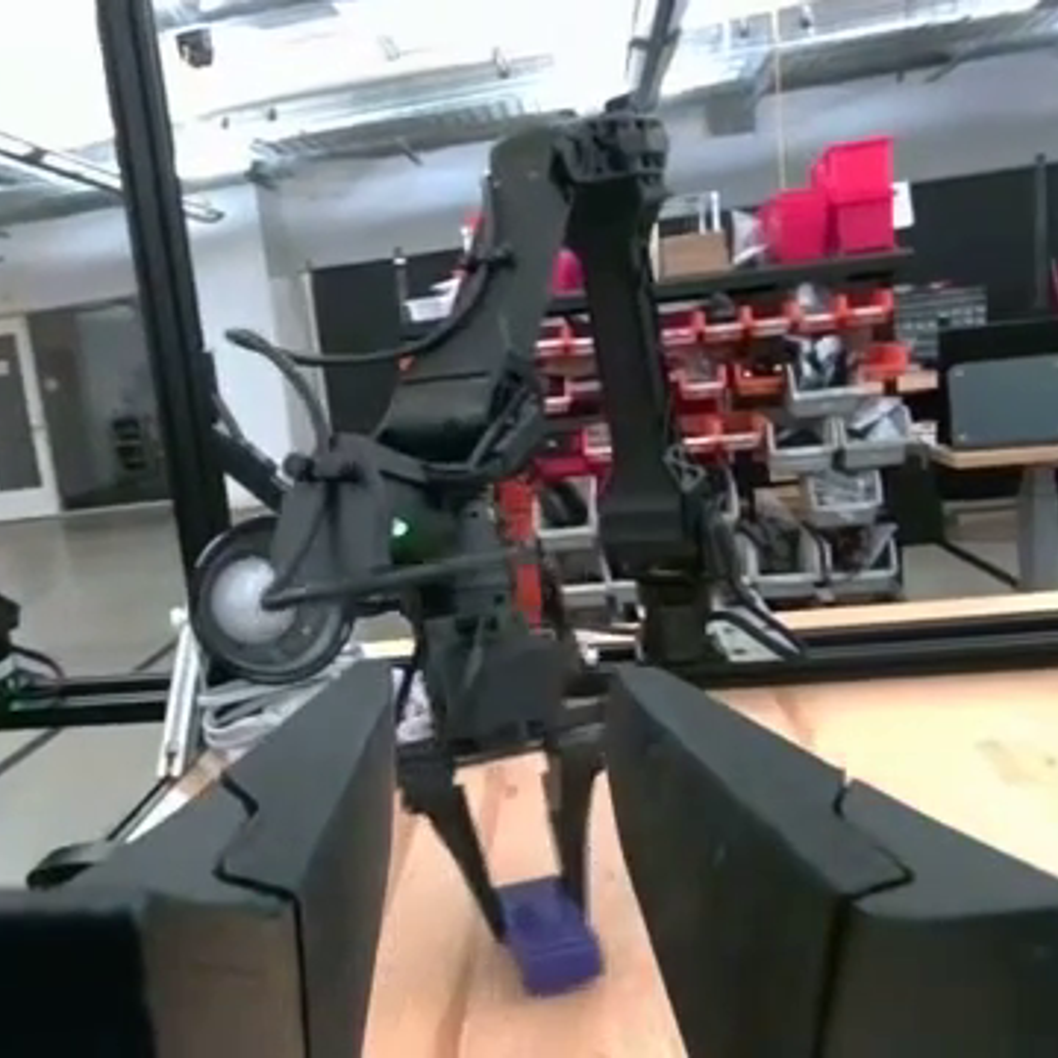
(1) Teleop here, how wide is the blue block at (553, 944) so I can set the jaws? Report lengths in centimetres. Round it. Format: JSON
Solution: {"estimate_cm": 3}
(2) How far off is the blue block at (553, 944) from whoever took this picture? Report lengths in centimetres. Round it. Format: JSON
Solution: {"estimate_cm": 40}
